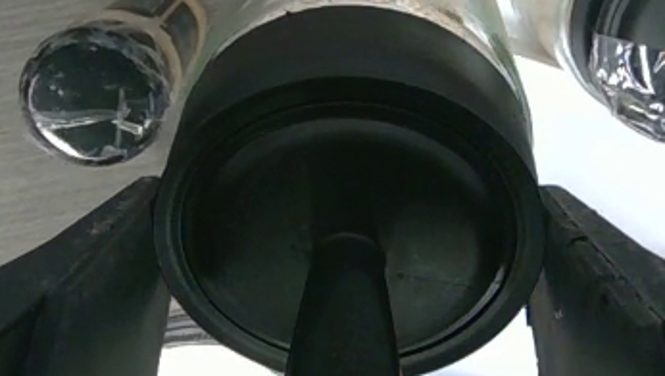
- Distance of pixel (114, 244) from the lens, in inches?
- Its depth is about 4.4in.
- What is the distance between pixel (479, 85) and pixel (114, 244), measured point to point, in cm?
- Roughly 5.7cm.
